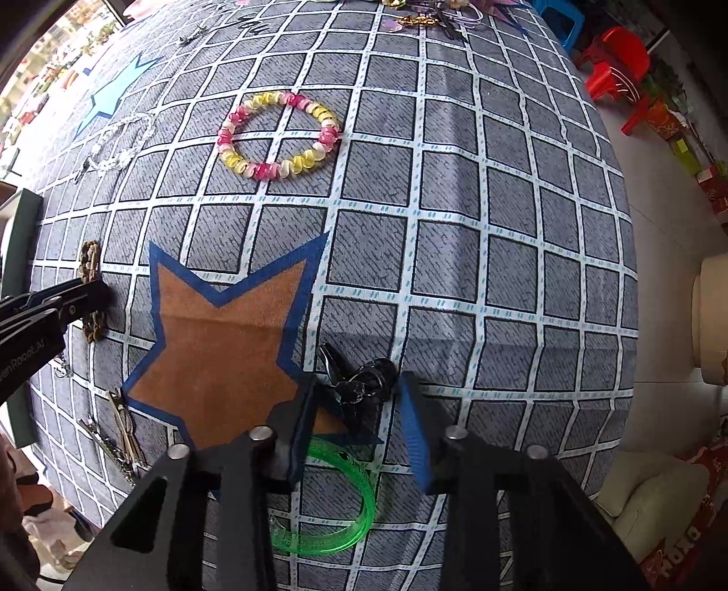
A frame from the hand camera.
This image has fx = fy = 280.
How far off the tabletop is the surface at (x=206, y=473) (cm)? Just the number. 6.6
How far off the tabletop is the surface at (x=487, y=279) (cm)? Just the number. 0.0
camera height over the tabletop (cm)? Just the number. 12.9
